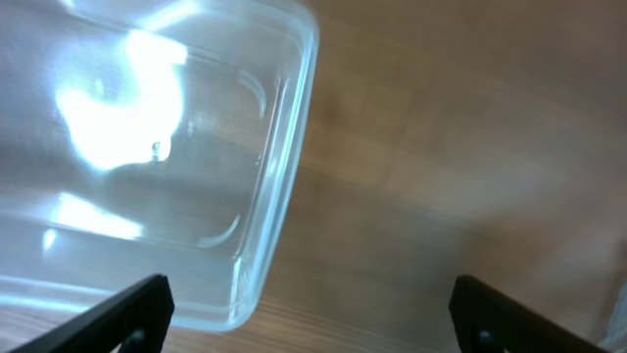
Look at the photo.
From the look of it, pixel (137,20) is 9.5 inches from the camera.
Pixel (303,60) and pixel (215,280) sit about 7.8 inches from each other.
The estimated depth of pixel (209,322) from the camera is 10.4 inches.
The picture puts pixel (371,36) at a depth of 10.7 inches.
